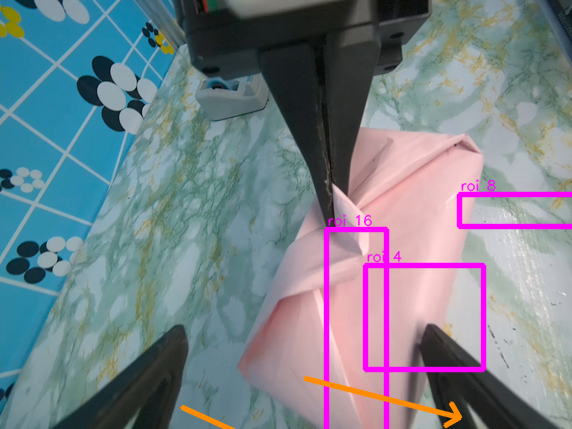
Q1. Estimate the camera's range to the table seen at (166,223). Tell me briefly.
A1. 38.6 cm from the camera.

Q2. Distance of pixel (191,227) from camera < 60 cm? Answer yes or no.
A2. Yes.

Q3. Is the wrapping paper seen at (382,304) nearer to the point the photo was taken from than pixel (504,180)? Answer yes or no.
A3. Yes.

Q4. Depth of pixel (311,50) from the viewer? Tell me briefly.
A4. Roughly 8.7 cm.

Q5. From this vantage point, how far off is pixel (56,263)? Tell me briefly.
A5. Maybe 45.2 cm.

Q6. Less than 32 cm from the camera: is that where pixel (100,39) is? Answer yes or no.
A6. No.

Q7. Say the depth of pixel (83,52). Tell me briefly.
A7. Somewhere near 48.9 cm.

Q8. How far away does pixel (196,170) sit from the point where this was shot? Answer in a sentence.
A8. It's roughly 41.0 cm from the lens.

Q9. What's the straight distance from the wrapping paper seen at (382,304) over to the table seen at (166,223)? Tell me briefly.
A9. Roughly 36.2 cm.

